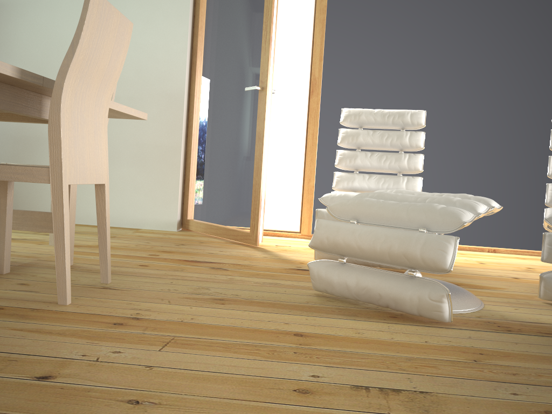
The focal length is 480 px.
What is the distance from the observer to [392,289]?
64.7 inches

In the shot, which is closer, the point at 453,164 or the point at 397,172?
the point at 397,172

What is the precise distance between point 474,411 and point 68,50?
1493 mm

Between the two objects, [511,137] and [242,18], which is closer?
[242,18]

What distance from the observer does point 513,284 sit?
237cm

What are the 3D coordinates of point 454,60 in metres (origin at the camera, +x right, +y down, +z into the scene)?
(1.33, -0.98, 3.56)

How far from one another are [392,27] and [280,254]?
196 centimetres

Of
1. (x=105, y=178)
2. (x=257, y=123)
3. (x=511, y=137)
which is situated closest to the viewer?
(x=105, y=178)

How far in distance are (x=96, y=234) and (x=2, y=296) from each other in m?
1.61

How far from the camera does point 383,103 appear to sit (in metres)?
3.61

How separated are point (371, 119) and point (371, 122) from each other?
0.6 inches

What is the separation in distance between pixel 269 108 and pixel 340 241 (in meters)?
1.47

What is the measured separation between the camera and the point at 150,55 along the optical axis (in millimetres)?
3580

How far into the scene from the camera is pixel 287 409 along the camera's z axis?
3.09ft

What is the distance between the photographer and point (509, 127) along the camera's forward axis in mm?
3543

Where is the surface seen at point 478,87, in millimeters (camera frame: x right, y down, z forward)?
(1509, -785, 3552)

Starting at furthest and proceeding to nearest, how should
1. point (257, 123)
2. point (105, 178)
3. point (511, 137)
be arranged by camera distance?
point (511, 137)
point (257, 123)
point (105, 178)

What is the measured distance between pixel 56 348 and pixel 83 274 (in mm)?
851

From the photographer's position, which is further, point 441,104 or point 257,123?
point 441,104

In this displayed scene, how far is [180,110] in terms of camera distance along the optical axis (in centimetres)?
357

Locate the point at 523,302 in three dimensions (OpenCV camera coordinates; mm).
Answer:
(1041, 460, 2009)

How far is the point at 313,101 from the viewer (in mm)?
3625

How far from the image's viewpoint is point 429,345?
138 centimetres
